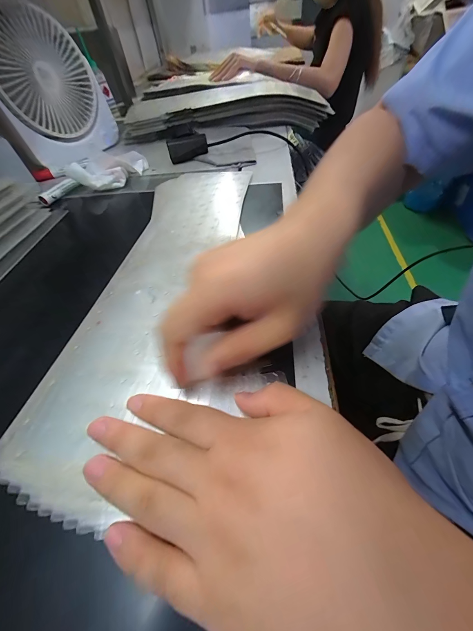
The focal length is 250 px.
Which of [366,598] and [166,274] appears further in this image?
[166,274]

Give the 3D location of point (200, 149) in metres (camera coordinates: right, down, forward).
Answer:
(-0.066, -0.301, 0.446)

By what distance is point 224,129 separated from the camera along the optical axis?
0.52 metres

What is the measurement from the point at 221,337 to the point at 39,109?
1.751 feet

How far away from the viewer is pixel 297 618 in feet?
0.27

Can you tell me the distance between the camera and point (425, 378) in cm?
29.8

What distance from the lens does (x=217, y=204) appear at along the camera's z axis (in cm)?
33.0

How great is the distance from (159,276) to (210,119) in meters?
0.46

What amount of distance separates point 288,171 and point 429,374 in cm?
33.8

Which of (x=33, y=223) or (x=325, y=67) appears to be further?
(x=325, y=67)

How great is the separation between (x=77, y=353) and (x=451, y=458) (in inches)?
14.73

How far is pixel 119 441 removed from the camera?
0.450ft

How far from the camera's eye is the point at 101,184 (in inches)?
15.32

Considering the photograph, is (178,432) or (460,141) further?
(460,141)

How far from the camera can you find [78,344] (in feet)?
0.67

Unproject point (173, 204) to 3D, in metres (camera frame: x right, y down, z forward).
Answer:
(-0.087, -0.154, 0.338)

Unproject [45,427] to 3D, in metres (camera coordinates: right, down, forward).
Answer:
(-0.125, 0.074, 0.161)

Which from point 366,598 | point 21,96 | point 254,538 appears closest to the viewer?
point 366,598

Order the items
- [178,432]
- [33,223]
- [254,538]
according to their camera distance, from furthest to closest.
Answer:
1. [33,223]
2. [178,432]
3. [254,538]

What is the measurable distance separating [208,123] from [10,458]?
0.61m

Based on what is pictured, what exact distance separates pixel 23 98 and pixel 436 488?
775mm

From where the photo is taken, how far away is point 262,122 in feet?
1.72

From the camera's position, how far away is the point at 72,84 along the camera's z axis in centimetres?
43.9
